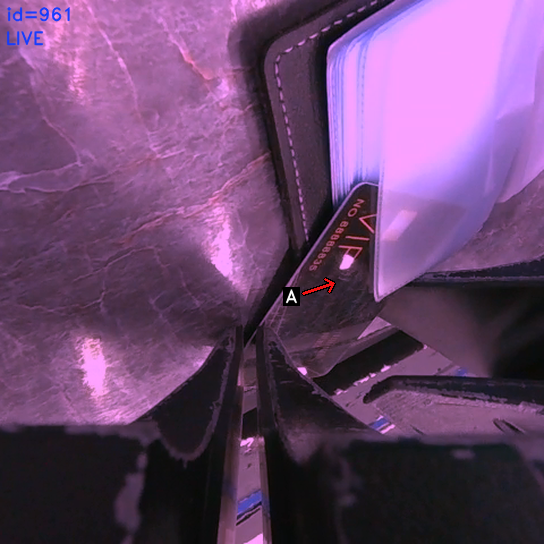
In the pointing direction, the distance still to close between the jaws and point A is 11mm.
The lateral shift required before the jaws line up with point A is 26mm right.
